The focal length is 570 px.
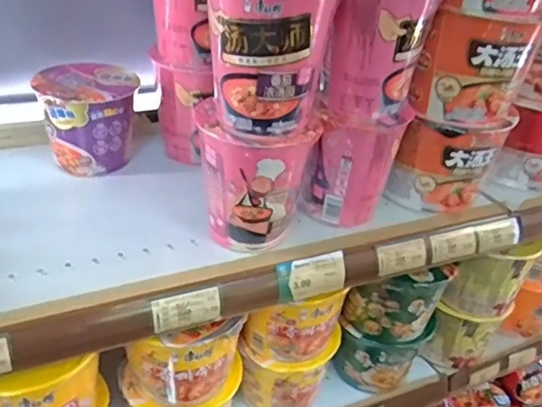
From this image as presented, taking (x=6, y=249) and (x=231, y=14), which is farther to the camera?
(x=6, y=249)

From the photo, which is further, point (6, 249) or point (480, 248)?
point (480, 248)

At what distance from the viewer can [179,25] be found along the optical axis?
22.74 inches

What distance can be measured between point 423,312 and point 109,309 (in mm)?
376

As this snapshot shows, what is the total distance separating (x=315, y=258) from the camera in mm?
528

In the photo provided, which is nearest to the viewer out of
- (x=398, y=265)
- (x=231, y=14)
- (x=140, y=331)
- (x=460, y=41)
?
(x=231, y=14)

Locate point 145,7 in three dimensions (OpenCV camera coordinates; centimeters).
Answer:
(-13.4, -21.0, 61.6)

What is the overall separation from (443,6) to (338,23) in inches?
4.12

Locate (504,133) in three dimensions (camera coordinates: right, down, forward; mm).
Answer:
(236, -71, 581)

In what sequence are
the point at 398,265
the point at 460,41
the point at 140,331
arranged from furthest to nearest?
the point at 398,265 → the point at 460,41 → the point at 140,331

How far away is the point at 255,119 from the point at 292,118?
31 mm

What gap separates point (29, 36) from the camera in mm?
612

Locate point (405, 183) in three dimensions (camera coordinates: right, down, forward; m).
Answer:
(0.144, -0.022, 0.614)

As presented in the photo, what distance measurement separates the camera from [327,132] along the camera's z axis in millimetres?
523

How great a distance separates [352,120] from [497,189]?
273mm

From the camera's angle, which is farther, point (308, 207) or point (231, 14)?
point (308, 207)

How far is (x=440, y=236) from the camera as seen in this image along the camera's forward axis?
23.09 inches

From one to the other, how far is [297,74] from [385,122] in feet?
0.396

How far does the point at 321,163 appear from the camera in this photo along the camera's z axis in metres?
0.546

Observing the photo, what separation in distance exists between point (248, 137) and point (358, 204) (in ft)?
0.498

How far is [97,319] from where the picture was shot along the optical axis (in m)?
0.449

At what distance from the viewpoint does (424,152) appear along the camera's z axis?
581 mm

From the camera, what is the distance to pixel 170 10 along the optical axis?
0.573 metres
